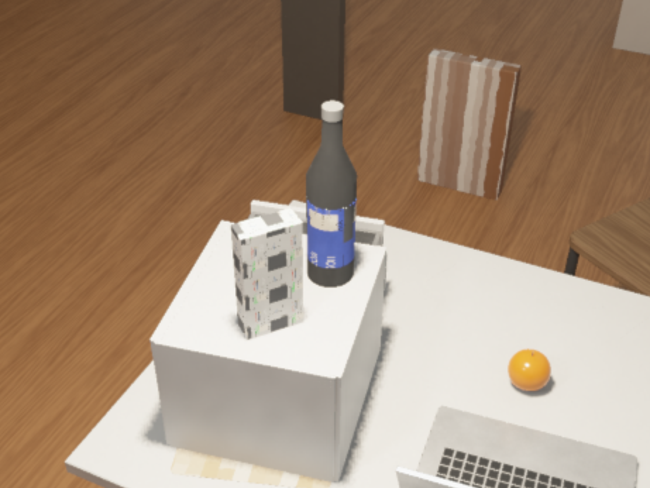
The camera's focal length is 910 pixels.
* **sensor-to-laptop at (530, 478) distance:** 1.42 meters.
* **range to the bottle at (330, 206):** 1.34 meters.
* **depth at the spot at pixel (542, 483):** 1.41 meters.
